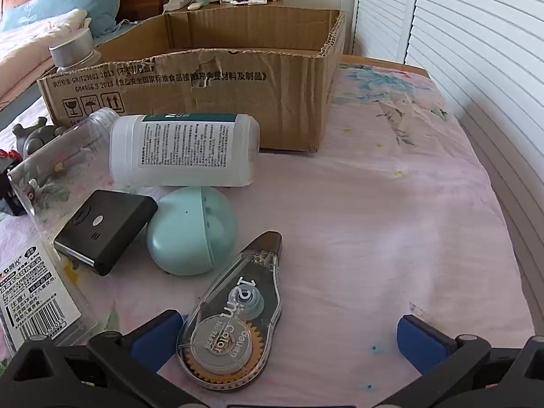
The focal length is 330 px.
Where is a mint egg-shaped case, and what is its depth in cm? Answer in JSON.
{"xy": [192, 234], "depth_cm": 16.1}
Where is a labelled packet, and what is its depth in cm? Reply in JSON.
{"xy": [31, 293], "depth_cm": 14.4}
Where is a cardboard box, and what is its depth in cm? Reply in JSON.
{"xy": [231, 81], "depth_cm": 19.9}
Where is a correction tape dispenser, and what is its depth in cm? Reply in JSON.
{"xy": [231, 320], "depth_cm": 13.7}
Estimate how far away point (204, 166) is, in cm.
17.1
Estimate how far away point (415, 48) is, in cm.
62.3
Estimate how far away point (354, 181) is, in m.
0.22
